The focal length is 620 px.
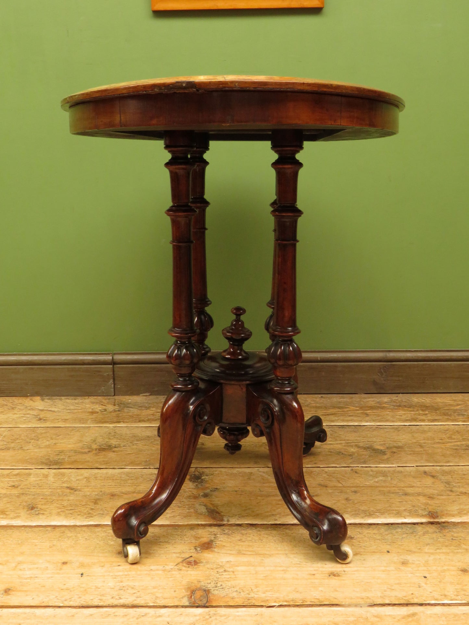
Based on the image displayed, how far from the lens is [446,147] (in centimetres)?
180

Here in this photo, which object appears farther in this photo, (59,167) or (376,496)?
(59,167)

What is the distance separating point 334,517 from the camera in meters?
1.06

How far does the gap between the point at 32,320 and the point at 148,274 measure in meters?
0.39

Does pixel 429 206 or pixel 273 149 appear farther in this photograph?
pixel 429 206

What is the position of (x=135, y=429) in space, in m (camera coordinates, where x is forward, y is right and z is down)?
(1.66, -0.27, 0.32)

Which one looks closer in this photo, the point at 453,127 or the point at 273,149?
the point at 273,149

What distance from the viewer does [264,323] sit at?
6.00 ft

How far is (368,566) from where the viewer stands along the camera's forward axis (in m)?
1.05

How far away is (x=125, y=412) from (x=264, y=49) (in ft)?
3.62

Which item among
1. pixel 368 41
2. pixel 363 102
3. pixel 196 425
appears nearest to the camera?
pixel 363 102

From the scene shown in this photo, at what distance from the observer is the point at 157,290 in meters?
1.86

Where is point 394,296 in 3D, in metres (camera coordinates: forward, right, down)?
(1.88, 0.49, -0.05)

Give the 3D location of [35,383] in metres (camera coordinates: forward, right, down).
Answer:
(1.90, -0.61, 0.22)

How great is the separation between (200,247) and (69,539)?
0.70m

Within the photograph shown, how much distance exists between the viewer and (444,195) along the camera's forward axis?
1830 millimetres

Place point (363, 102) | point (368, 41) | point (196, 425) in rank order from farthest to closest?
point (368, 41)
point (196, 425)
point (363, 102)

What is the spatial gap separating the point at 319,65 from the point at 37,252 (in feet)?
3.24

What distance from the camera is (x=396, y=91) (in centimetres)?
176

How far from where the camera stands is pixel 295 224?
1.10 m

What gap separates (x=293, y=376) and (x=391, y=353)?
0.83m

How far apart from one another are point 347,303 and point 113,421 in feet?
2.55

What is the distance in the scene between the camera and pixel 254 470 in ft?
4.65
